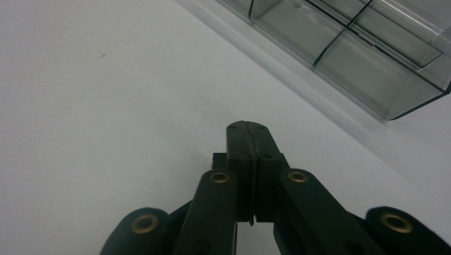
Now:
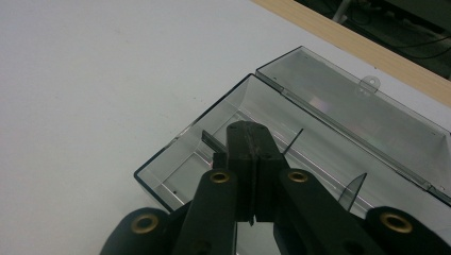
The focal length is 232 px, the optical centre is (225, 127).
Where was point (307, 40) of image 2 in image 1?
out of view
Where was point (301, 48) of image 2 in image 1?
out of view
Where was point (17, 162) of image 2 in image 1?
out of view
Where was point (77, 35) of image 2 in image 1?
out of view
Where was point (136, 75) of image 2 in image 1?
out of view
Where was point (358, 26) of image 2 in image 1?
out of view
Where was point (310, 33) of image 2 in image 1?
out of view
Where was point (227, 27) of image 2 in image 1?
out of view
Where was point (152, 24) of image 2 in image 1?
out of view
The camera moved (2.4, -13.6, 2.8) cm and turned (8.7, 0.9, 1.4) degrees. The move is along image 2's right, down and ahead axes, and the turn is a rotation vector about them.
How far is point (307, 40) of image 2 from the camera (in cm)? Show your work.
In image 1: out of view, so can't triangulate
Estimated depth: about 30.8 cm
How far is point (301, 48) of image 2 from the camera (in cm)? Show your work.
In image 1: out of view, so can't triangulate
Estimated depth: about 28.4 cm
